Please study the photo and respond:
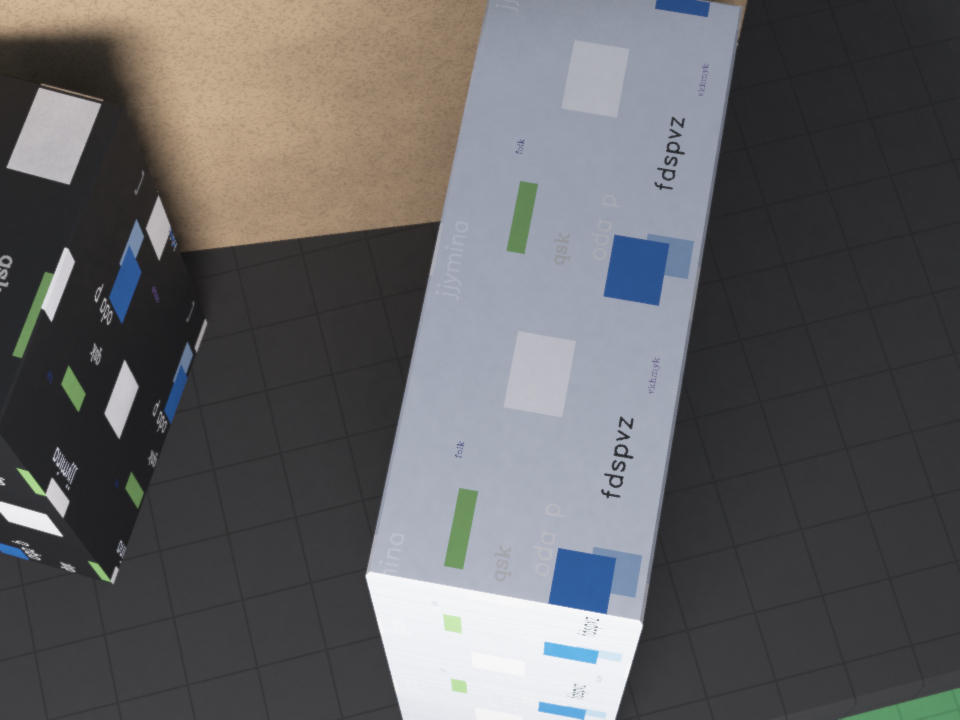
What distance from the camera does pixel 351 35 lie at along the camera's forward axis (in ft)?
1.96

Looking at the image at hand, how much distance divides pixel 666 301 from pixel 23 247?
6.90 inches

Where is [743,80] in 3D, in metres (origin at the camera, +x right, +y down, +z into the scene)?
(0.097, -0.102, 0.748)

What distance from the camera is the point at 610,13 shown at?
52.1cm

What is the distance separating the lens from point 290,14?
582mm

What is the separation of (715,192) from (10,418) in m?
0.30

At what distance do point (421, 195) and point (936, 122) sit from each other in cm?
19.1

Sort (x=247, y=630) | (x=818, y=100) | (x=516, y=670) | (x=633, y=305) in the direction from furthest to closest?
(x=818, y=100) → (x=247, y=630) → (x=516, y=670) → (x=633, y=305)

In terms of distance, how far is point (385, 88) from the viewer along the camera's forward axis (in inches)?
24.84

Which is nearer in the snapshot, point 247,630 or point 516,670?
point 516,670

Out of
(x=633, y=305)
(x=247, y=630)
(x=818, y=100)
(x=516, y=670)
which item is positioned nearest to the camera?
(x=633, y=305)

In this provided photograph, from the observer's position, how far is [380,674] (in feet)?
2.21

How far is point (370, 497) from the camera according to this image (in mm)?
696

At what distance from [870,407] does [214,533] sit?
0.23 meters

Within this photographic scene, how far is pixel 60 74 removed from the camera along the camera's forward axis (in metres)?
0.60

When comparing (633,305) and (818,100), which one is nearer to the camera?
(633,305)

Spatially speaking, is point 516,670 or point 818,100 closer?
point 516,670

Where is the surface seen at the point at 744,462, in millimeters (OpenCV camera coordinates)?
(90, 35, 699)

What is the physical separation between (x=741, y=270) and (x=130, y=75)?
0.772ft

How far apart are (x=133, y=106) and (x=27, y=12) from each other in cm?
6.4

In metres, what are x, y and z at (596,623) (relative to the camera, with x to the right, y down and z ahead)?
(0.027, 0.061, 0.474)

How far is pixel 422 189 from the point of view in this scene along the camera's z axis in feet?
2.31

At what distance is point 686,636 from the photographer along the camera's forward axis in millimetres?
678
